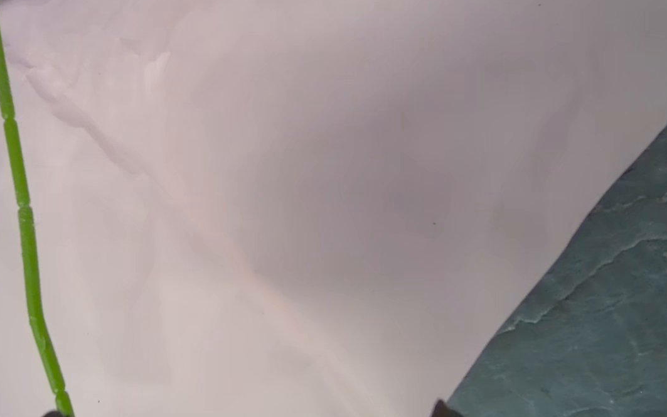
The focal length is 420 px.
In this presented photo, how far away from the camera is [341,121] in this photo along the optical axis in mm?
184

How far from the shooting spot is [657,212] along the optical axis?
16.9cm

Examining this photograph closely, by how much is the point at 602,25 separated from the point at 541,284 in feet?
0.295

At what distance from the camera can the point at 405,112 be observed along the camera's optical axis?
0.181 metres

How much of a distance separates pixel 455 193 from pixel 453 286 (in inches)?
1.32

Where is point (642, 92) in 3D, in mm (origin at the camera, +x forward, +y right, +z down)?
(170, 104, -38)

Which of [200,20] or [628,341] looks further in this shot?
[200,20]

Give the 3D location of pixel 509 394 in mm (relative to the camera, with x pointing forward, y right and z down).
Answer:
(173, 61, 63)

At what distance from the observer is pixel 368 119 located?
0.600 ft

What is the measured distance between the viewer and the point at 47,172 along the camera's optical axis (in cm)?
20.7

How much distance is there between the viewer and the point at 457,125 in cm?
17.8

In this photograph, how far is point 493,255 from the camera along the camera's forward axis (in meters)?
0.175

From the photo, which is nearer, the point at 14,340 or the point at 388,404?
the point at 388,404

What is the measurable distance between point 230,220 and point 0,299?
149 mm

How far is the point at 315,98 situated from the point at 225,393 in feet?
0.426

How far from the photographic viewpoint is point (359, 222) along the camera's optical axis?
0.597 ft

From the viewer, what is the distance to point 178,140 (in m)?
0.196

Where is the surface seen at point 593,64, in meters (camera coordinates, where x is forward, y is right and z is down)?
(0.173, 0.090, -0.049)

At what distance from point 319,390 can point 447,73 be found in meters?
0.132

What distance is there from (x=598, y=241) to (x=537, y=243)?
19mm

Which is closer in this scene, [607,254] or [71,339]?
[607,254]
